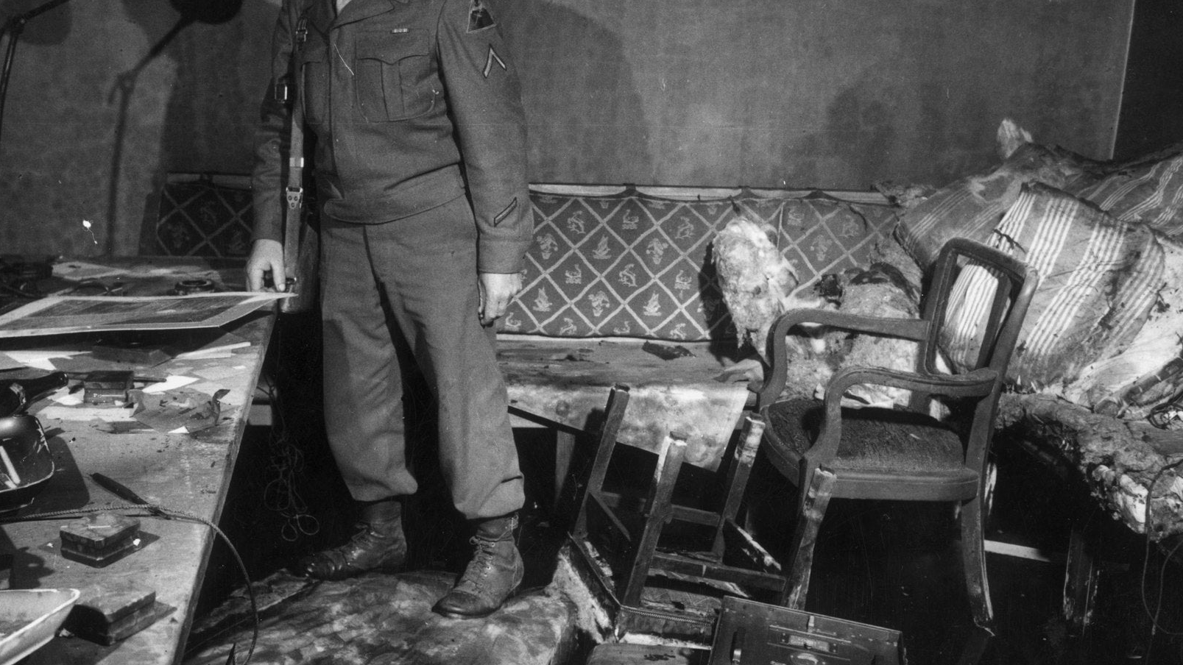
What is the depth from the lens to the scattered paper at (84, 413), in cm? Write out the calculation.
Edges: (35, 413), (132, 415)
True size parallel to the image plane ≈ 20.2 cm
Size in the image = √((132 − 35)² + (415 − 413)²) = 97 px
Focal length ≈ 1010 px
Distance = focal length × true size ÷ size in the image = 1010 × 20.2 ÷ 97 = 210.3 cm
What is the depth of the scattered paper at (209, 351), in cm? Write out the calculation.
Edges: (177, 358), (250, 346)
True size parallel to the image plane ≈ 18.5 cm
Size in the image = √((250 − 177)² + (358 − 346)²) = 74 px
Distance = focal length × true size ÷ size in the image = 1010 × 18.5 ÷ 74 = 252.5 cm
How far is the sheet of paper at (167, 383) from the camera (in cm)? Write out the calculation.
Edges: (142, 391), (199, 377)
True size parallel to the image plane ≈ 13.2 cm
Size in the image = √((199 − 142)² + (391 − 377)²) = 59 px
Distance = focal length × true size ÷ size in the image = 1010 × 13.2 ÷ 59 = 226.0 cm
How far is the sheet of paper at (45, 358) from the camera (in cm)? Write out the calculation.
Edges: (4, 352), (86, 351)
True size parallel to the image plane ≈ 19.3 cm
Size in the image = √((86 − 4)² + (352 − 351)²) = 82 px
Distance = focal length × true size ÷ size in the image = 1010 × 19.3 ÷ 82 = 237.7 cm
